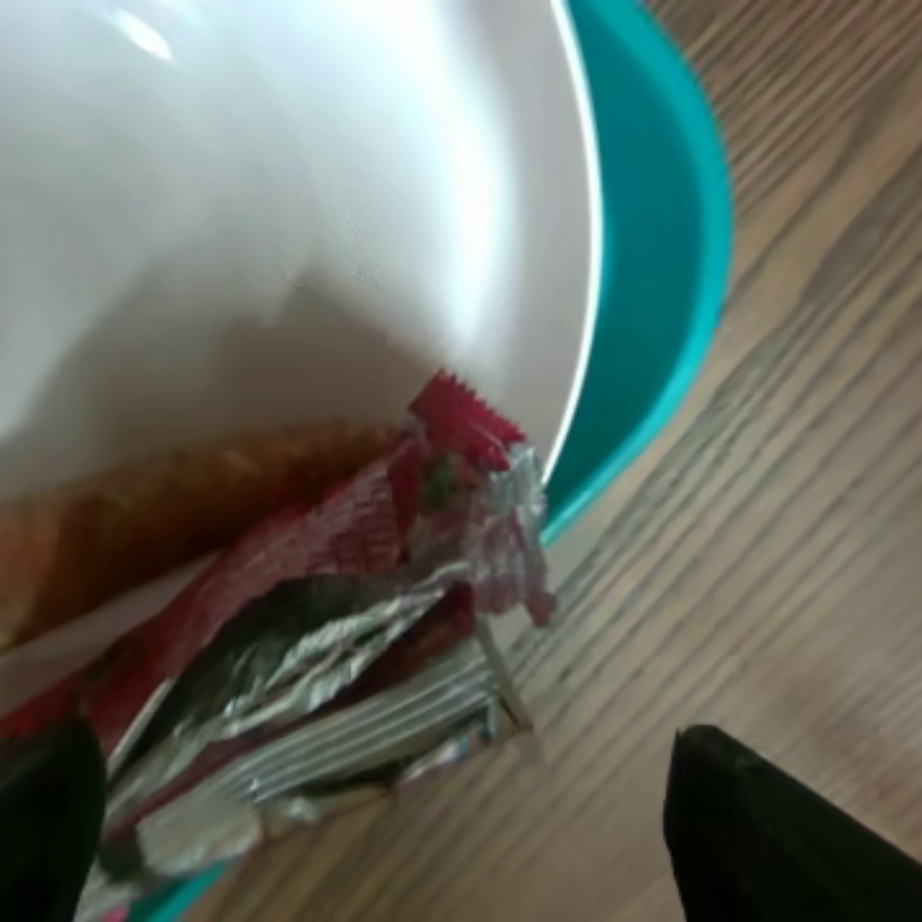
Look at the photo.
Tell me: right or left, which direction moves the gripper toward the round white plate at x=3, y=242? left
Should the gripper go down or up in the frame to narrow its gap to the round white plate at x=3, y=242? up
Would a 4 cm forward shift leave the gripper's fingertips short of the round white plate at x=3, y=242? Answer yes or no. yes
